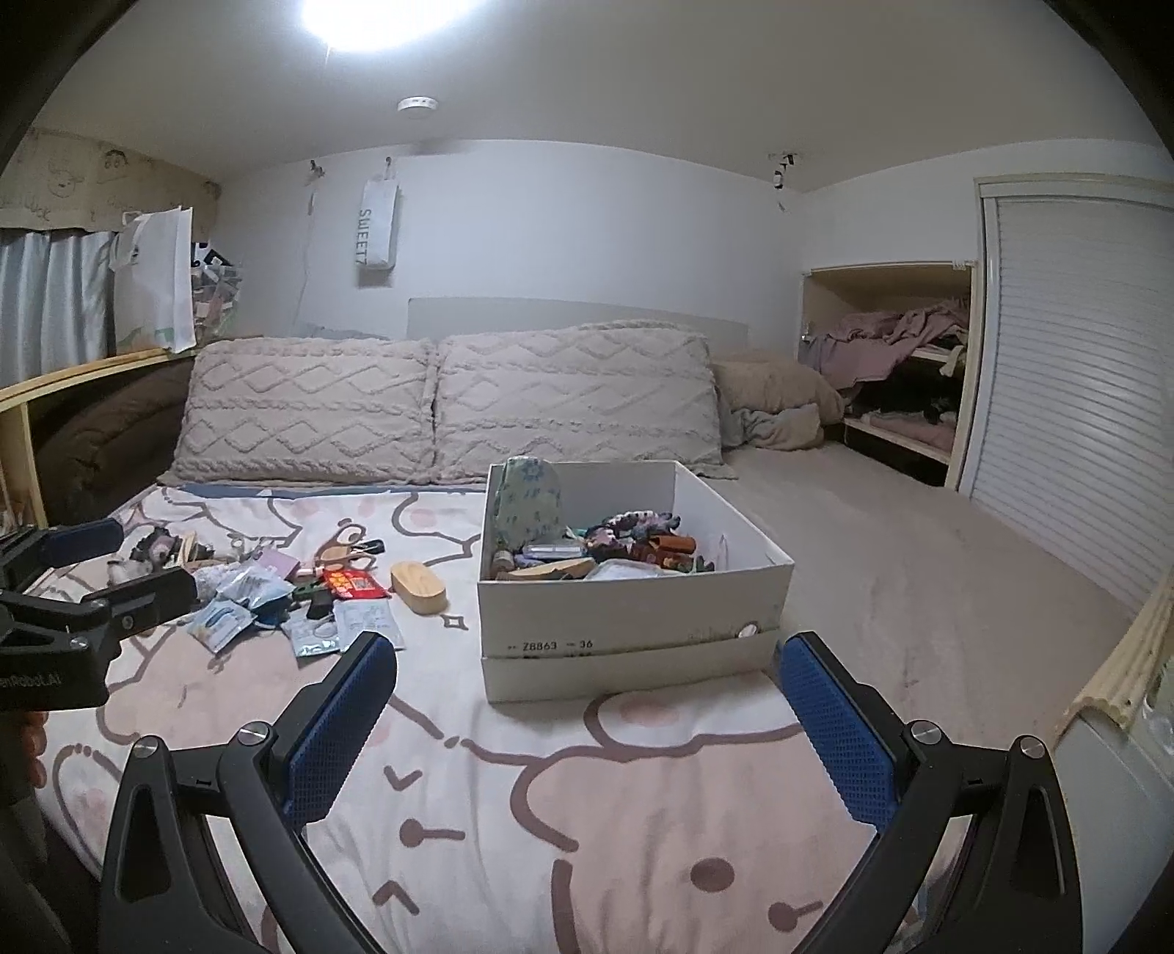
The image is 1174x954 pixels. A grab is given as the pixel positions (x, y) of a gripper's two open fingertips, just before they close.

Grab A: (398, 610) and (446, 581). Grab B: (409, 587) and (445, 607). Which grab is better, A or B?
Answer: A

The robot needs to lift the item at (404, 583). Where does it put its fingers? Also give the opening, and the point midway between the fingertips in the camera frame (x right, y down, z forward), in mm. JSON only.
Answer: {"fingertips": [[387, 602], [447, 579]], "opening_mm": 83, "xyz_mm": [-199, 98, 489]}

